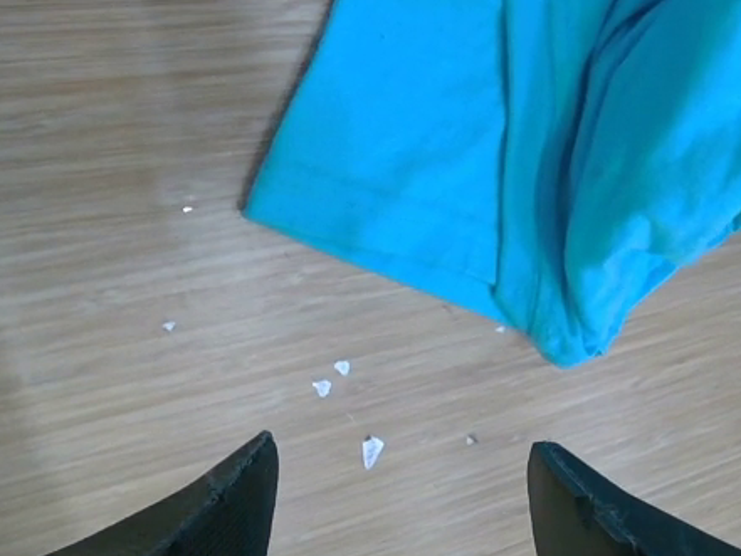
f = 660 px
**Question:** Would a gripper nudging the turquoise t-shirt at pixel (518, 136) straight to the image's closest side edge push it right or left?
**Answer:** Right.

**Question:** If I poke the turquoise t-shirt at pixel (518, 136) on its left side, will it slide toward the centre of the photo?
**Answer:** No.

